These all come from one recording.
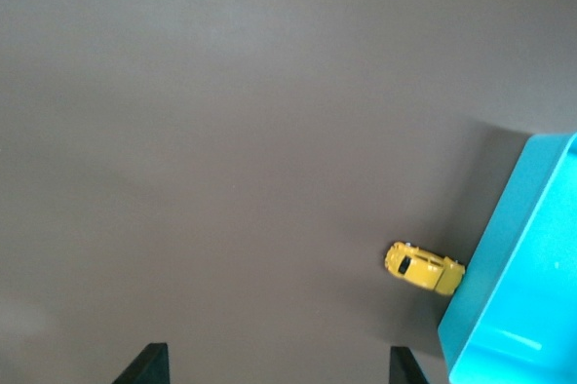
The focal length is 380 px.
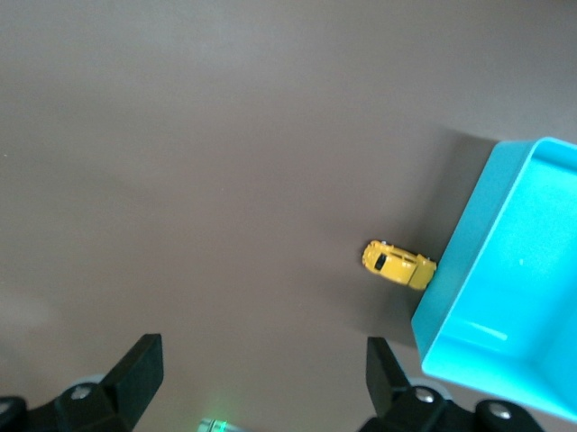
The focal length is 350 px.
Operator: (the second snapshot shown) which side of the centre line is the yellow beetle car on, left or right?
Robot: Right
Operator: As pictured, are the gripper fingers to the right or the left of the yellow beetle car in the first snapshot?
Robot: Left
